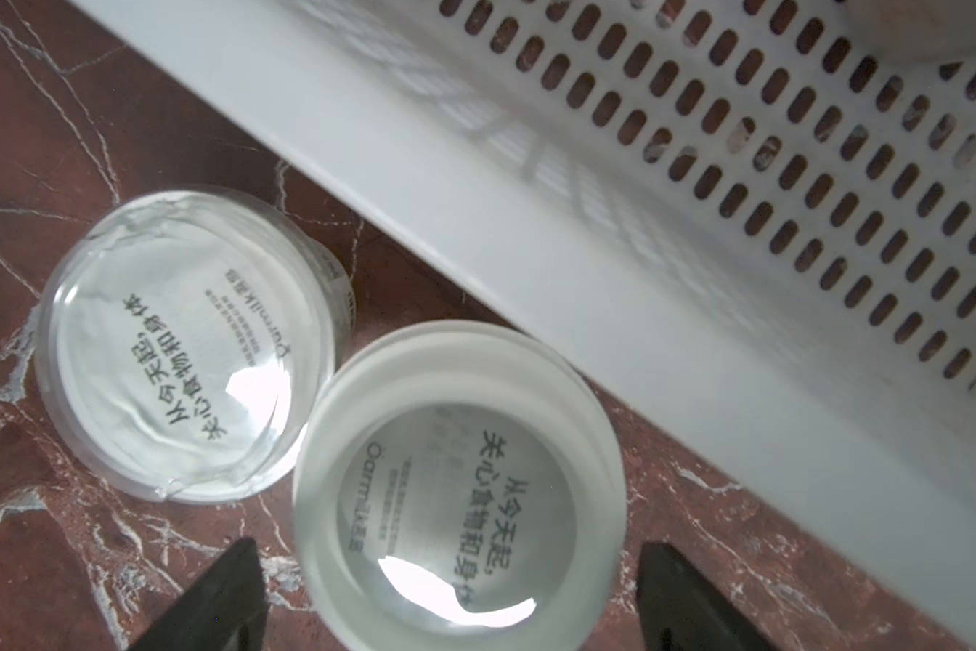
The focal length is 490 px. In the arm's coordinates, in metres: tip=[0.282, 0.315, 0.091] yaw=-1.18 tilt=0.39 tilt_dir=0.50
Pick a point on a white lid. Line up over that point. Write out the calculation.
White lid: at (461, 510)
Where the gripper would land: (452, 534)
Gap right in the picture ≈ 0.002 m
Gap up in the picture ≈ 0.005 m
Picture right, in the arm's axes = (cos(yaw), sin(yaw)) = (cos(-1.18), sin(-1.18)) = (0.381, -0.925)
Picture up, in the arm's axes = (-sin(yaw), cos(yaw)) = (0.925, 0.381)
Move = gap right × picture right + gap up × picture up = 0.002 × (0.381, -0.925) + 0.005 × (0.925, 0.381) = (0.005, 0.000) m
New position = tip + move = (0.282, 0.315) + (0.005, 0.000) = (0.287, 0.315) m
Length of the move = √(0.005² + 0.000²) = 0.005 m
Lined up already (within 0.02 m)? 0.005 < 0.02, so yes
